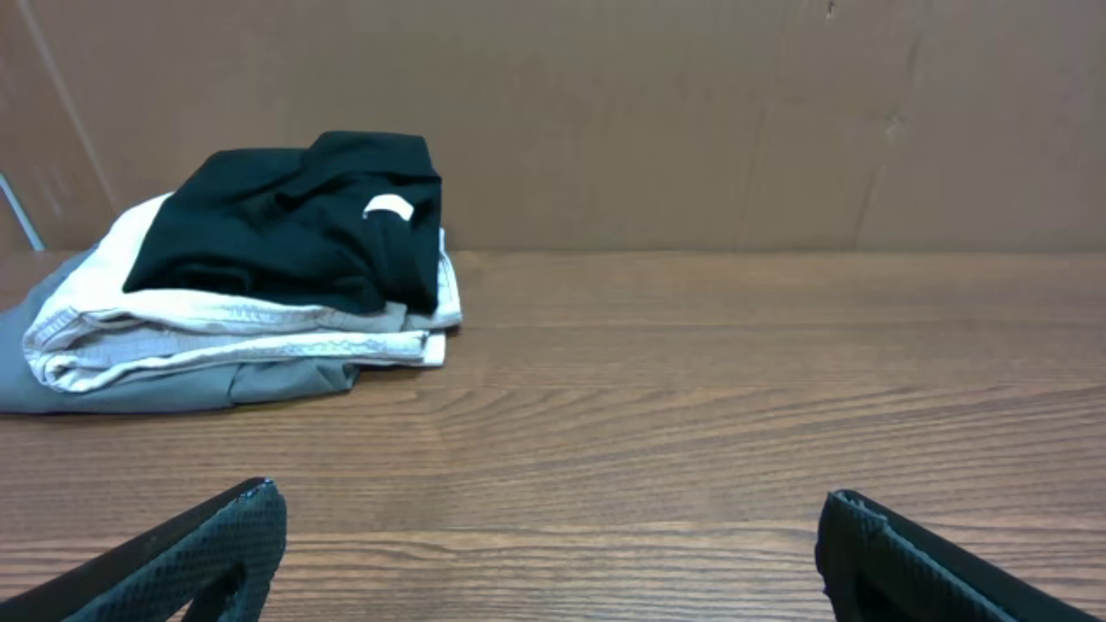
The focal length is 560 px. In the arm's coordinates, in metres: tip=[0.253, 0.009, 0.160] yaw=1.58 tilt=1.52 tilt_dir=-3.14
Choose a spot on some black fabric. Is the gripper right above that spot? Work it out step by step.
Black fabric: at (263, 234)
Spot straight below the gripper: below the picture
Gap right in the picture ~ -0.207 m
Gap up in the picture ~ 0.313 m
Picture right, in the arm's axes = (cos(yaw), sin(yaw)) = (cos(1.58), sin(1.58)) = (-0.009, 1.000)
Picture up, in the arm's axes = (-sin(yaw), cos(yaw)) = (-1.000, -0.009)
Move = gap right * picture right + gap up * picture up = -0.207 * (-0.009, 1.000) + 0.313 * (-1.000, -0.009) = (-0.311, -0.210) m
Goal = tip + move = (0.253, 0.009) + (-0.311, -0.210) = (-0.058, -0.201) m
Distance to move = sqrt((-0.311)**2 + (-0.210)**2) = 0.375 m
Lined up (within 0.02 m)? 0.375 >= 0.02, so no
